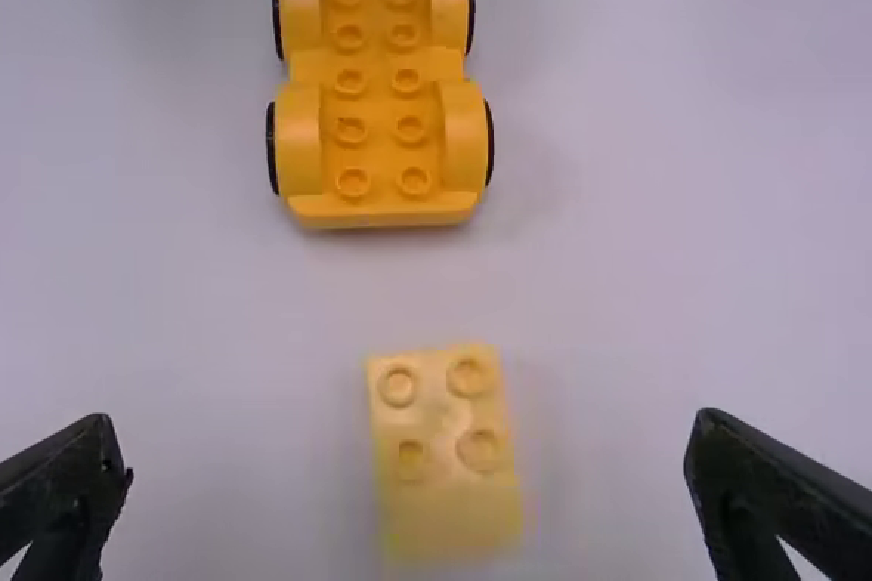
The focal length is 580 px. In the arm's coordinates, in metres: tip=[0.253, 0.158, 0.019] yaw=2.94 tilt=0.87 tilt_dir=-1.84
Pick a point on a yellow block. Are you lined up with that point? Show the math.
Yellow block: pixel (447, 464)
Spot straight below the gripper: (393, 456)
Error right in the picture: about 0.012 m
Error up in the picture: about -0.002 m
Picture right, in the arm's axes = (cos(yaw), sin(yaw)) = (cos(2.94), sin(2.94)) = (-0.980, 0.200)
Picture up, in the arm's axes = (-sin(yaw), cos(yaw)) = (-0.200, -0.980)
Move = error right * picture right + error up * picture up = 0.012 * (-0.980, 0.200) + (-0.002) * (-0.200, -0.980) = (-0.011, 0.004) m
Goal = tip + move = (0.253, 0.158) + (-0.011, 0.004) = (0.242, 0.162) m
Distance to move = sqrt((-0.011)^2 + 0.004^2) = 0.012 m
Lined up (within 0.02 m)? 0.012 < 0.02, so yes
